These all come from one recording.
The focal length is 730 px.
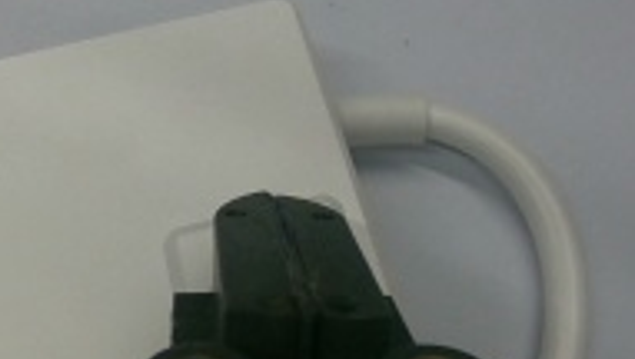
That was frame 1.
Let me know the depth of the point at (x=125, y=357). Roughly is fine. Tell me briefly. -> 0.11 m.
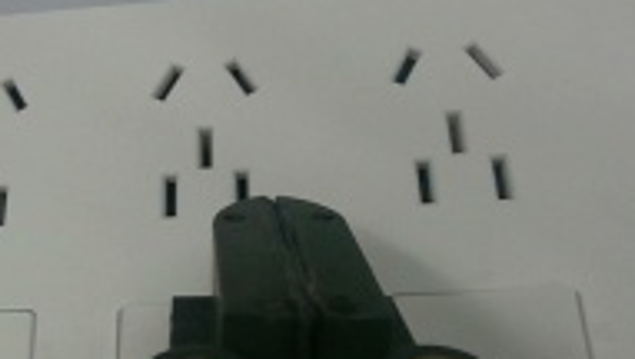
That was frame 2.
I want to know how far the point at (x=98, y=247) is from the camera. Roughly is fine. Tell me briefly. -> 0.12 m, roughly.
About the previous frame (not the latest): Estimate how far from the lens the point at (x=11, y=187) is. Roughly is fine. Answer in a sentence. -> That's 0.12 m.
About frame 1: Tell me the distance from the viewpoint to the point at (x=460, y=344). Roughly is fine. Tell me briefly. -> Roughly 0.14 m from the viewpoint.
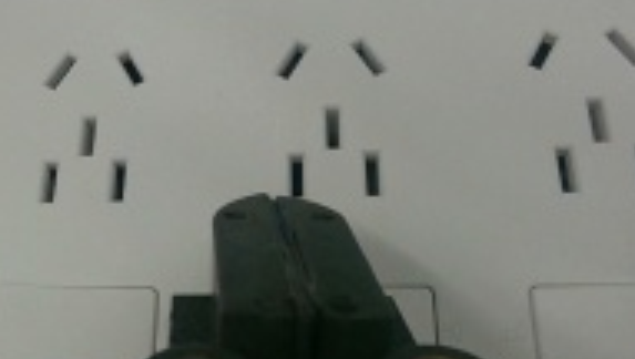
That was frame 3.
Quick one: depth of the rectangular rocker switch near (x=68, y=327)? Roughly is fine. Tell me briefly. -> 0.11 m, roughly.
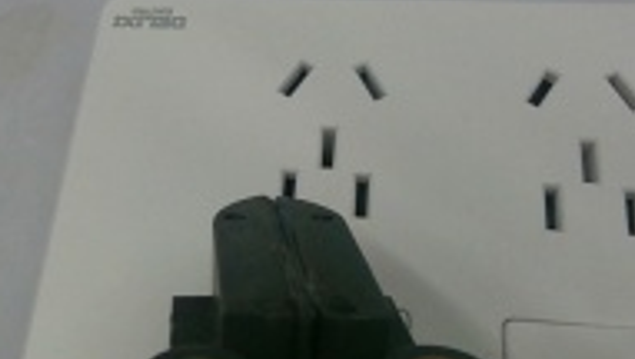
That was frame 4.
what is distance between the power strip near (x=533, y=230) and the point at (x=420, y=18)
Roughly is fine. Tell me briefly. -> ~0.05 m
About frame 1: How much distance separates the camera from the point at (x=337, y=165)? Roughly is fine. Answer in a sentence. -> It's about 0.12 m away.
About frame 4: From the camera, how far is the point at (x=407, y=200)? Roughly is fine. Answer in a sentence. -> The camera is 0.13 m from the point at (x=407, y=200).
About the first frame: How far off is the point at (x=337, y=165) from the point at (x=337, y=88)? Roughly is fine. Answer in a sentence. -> It comes to 0.04 m.
